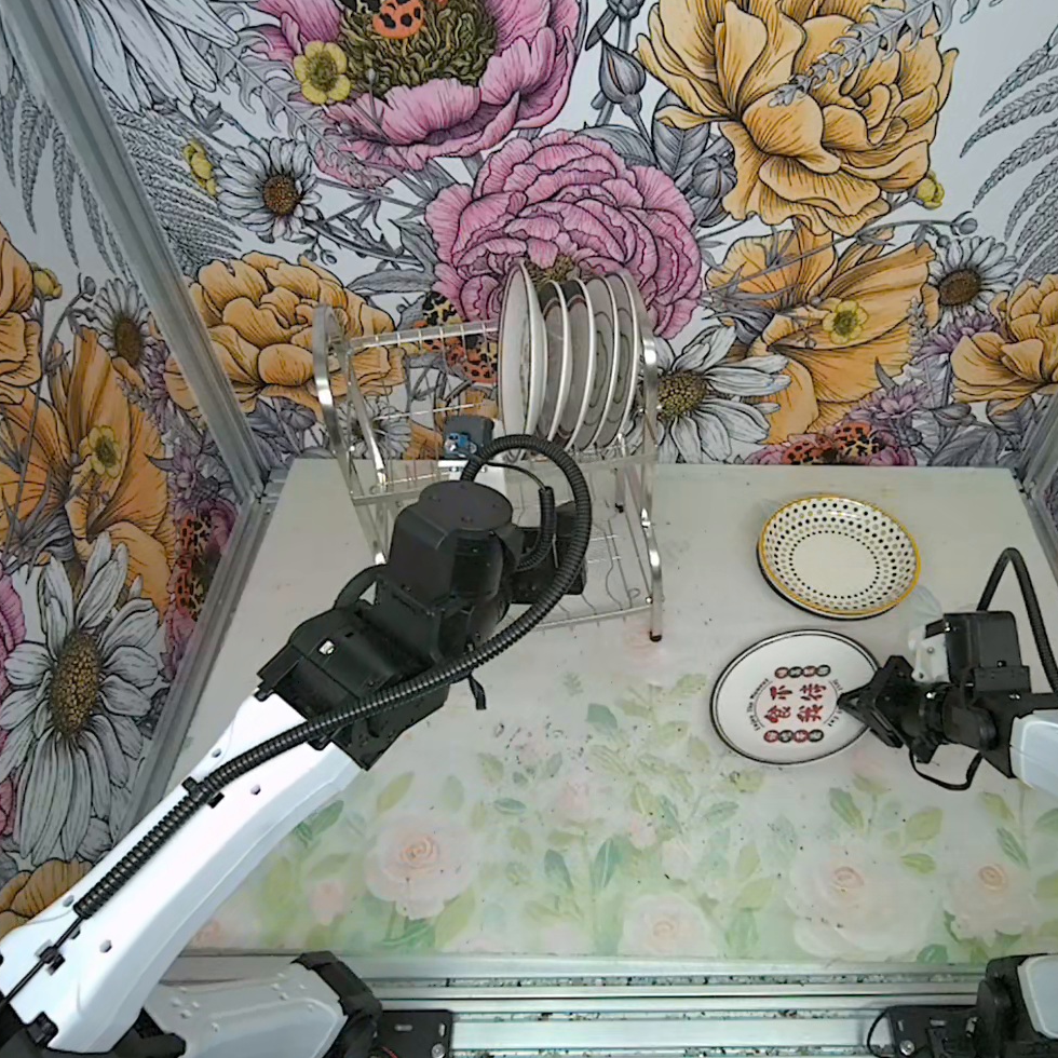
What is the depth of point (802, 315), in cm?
107.3
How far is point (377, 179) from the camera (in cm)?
93.8
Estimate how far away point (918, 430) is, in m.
1.232
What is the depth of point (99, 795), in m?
0.910
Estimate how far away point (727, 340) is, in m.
1.107
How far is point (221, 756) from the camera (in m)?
0.443
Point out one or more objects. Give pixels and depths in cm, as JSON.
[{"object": "yellow rimmed white plate", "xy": [826, 556], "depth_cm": 111.2}]
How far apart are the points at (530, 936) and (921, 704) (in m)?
0.453
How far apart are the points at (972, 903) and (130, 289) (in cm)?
116.3
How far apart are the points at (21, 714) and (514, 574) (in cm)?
55.1
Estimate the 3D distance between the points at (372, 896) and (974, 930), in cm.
61.4
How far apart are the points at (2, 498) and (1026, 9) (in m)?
1.092
